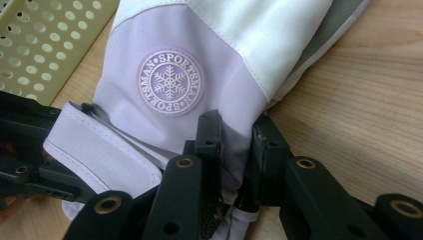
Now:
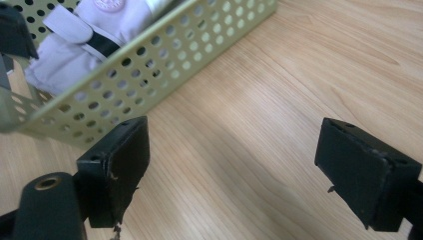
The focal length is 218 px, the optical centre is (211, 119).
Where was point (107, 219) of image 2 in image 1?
on the gripper
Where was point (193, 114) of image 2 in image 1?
[91, 72]
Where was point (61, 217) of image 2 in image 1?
on the gripper
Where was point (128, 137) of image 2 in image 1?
on the gripper
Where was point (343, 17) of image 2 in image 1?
out of view
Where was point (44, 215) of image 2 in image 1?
on the gripper
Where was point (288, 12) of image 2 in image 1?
out of view
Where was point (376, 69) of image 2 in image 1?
out of view
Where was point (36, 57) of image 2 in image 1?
moved
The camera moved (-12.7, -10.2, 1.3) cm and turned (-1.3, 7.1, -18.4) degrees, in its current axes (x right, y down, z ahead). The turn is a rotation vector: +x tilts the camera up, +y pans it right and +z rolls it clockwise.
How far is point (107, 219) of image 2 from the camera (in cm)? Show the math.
In image 1: it moves with the camera, so can't triangulate
Depth by eye: about 6.5 cm
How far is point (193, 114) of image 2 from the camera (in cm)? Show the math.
In image 1: (91, 72)
Lens distortion: small
Corrected for the turn = (91, 72) rotated by (1.3, -7.1, 18.4) degrees = (77, 20)
Parallax in x = 77 - 193 = -116 px
Pixels from centre = 77 - 211 = -134 px
Depth = (focal length * move right - pixels from centre * move ahead) / parallax = (218 * (-12.7) - (-134) * 1.3) / (-116) = (-2768.6 - (-174.2)) / (-116) = -2594.4 / (-116) = 22.4 cm
